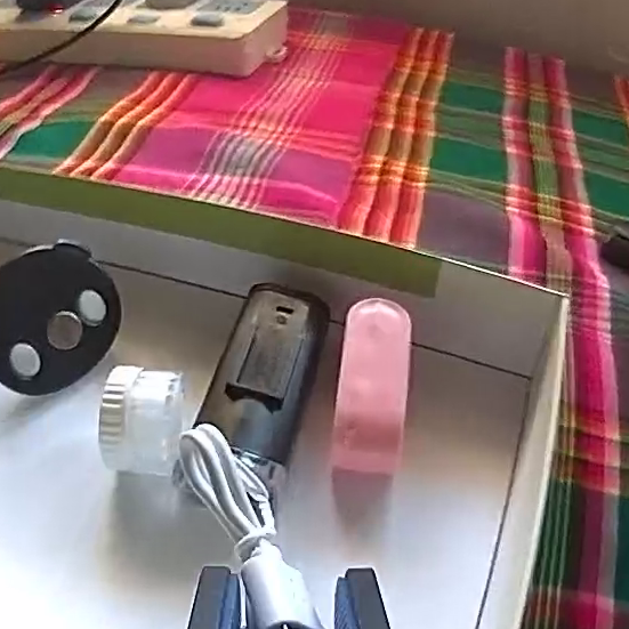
- Suppose the gripper picks items starting from the bottom of the frame and working up. Which of the white cap at pixel (144, 419) or the black disc at pixel (50, 322) does it pick first?
A. the black disc
B. the white cap
- B. the white cap
- Splitting the photo down the middle, which half would be safe to throw away if the power strip at pixel (110, 37) is needed, left or right?
A. left
B. right
- B. right
- With col = int(2 * x / width), which index would the power strip at pixel (110, 37) get, column 1 or column 0?
A. column 0
B. column 1
- A. column 0
